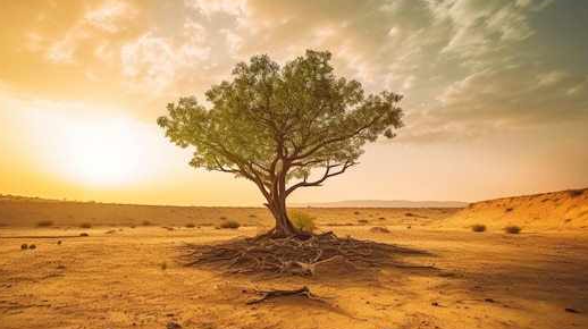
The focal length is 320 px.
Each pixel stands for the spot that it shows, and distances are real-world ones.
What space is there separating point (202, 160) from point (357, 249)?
8.83 meters

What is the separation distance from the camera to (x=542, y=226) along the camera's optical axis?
27.2 m

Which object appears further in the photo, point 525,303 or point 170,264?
point 170,264

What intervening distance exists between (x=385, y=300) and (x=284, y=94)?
8749 millimetres

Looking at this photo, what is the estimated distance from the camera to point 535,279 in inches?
342

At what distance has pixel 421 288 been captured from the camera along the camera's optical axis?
25.7 feet

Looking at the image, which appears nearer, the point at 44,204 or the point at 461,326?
the point at 461,326

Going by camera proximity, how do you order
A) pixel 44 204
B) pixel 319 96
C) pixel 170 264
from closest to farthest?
pixel 170 264 < pixel 319 96 < pixel 44 204

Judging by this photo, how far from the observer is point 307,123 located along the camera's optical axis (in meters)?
14.6

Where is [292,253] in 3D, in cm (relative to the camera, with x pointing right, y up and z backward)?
(-7, -327, -1179)

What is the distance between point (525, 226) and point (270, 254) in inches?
1099

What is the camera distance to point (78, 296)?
708cm

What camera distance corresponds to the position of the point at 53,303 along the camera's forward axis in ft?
21.3

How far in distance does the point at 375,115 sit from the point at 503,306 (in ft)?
32.5

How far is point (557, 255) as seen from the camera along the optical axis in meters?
12.9

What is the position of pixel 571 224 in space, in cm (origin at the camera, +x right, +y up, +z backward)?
(2206, -470, -2532)

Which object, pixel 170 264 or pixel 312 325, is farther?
pixel 170 264

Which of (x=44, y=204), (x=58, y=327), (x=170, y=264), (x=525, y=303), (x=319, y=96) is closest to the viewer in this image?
(x=58, y=327)

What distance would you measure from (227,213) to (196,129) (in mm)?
46117

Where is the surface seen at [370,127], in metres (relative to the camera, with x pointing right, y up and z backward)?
(3.70, 1.81, -15.24)

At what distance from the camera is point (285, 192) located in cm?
1622

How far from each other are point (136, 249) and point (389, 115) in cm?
1317

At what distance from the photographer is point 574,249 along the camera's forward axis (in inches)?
578
